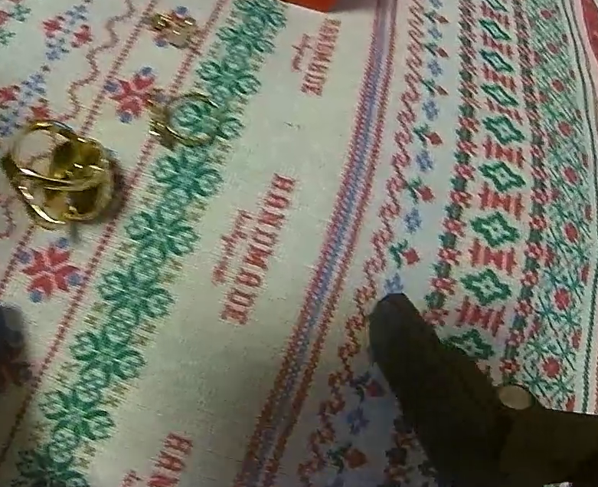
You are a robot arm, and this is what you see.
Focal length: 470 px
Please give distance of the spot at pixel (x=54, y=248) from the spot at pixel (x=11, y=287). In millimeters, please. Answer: around 15 millimeters
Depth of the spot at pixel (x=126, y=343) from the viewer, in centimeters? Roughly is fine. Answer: around 10 centimeters
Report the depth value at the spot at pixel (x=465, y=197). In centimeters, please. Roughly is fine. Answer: around 14 centimeters
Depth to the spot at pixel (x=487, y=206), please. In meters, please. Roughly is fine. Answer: around 0.14 meters
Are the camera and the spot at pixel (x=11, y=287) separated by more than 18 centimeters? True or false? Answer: false
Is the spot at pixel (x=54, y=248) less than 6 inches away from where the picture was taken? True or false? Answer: true
